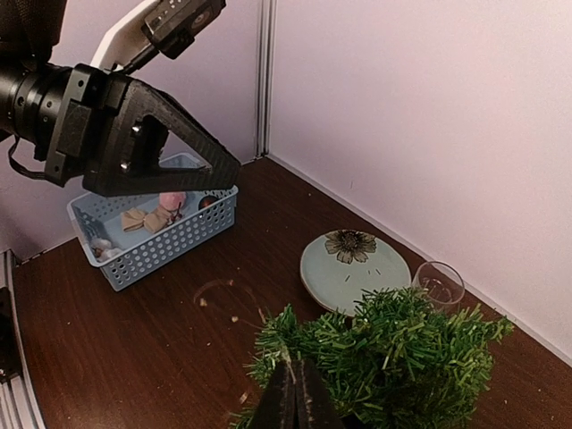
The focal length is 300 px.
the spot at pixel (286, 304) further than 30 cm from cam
yes

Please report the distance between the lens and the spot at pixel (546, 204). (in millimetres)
374 mm

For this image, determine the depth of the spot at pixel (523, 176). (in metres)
0.393 m

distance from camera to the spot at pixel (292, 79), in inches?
27.2 in

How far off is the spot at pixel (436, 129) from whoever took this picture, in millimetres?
485 mm

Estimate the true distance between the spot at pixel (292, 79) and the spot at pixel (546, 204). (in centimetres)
60.7 cm

